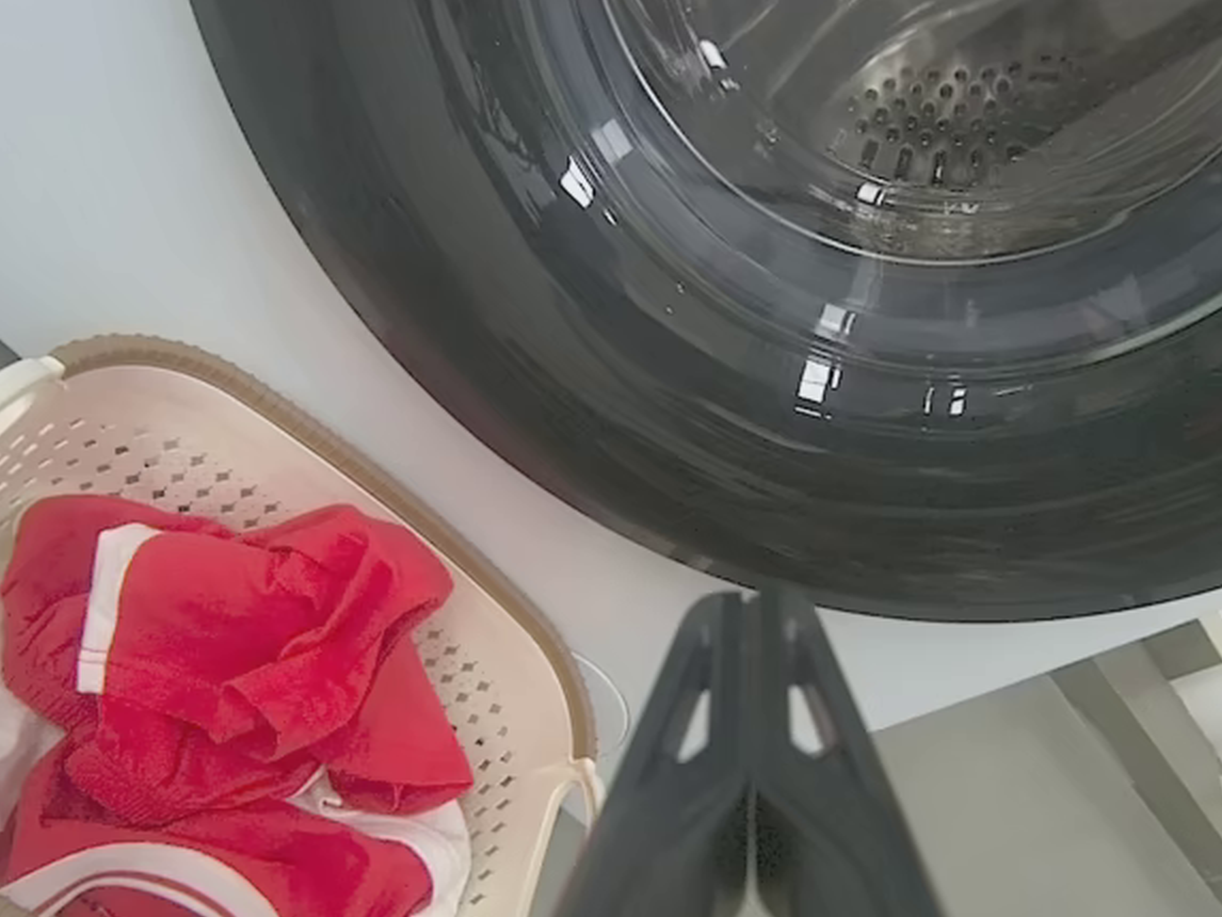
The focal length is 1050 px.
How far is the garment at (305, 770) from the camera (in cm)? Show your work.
Actual size: about 16.1 cm
Edges: (48, 755), (470, 780)
Size in the image = sqrt((470 - 48)^2 + (780 - 755)^2) = 423 px
Depth = focal length * actual size / size in the image = 1050 * 16.1 / 423 = 40.0 cm
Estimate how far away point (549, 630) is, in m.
0.514
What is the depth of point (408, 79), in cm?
35.0
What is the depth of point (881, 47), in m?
0.381
